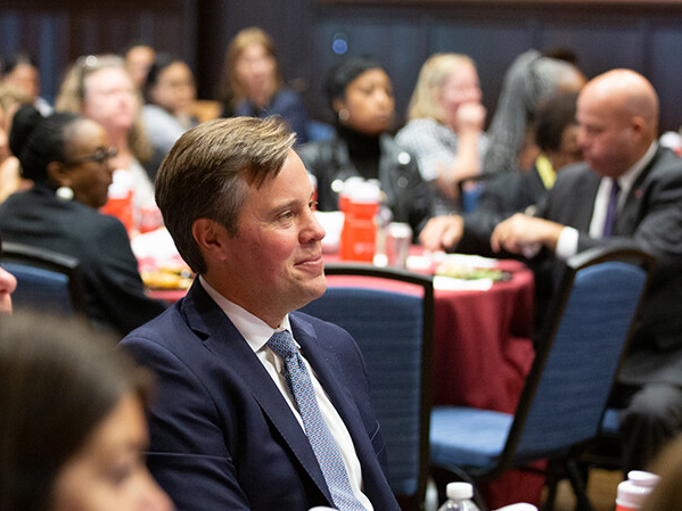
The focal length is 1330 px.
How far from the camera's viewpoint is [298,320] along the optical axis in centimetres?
236

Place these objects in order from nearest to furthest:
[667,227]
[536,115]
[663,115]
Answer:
1. [667,227]
2. [536,115]
3. [663,115]

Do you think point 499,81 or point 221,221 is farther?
point 499,81

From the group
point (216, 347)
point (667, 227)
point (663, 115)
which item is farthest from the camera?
point (663, 115)

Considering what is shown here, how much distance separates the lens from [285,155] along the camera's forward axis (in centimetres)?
225

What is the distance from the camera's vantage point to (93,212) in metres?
3.74

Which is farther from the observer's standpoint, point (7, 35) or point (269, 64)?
point (7, 35)

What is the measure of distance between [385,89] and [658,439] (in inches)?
95.4

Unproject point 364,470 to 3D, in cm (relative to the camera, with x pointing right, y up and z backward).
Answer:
(4, -36, -222)

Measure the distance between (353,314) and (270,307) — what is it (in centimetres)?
105

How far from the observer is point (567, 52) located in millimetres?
8422

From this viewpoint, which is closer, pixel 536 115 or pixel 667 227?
pixel 667 227

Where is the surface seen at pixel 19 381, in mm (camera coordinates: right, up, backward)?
(-236, -93, -970)

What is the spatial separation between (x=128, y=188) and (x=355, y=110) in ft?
4.15

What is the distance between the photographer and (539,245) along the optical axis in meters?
4.67

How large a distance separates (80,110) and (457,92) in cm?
232

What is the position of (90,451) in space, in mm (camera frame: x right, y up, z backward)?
(-189, -148, -996)

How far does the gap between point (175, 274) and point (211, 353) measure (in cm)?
204

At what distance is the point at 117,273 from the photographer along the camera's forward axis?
367 cm

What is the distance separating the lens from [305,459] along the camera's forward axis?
6.88 ft

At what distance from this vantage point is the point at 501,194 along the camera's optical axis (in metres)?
5.33

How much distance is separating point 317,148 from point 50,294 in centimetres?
256

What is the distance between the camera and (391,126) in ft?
21.1
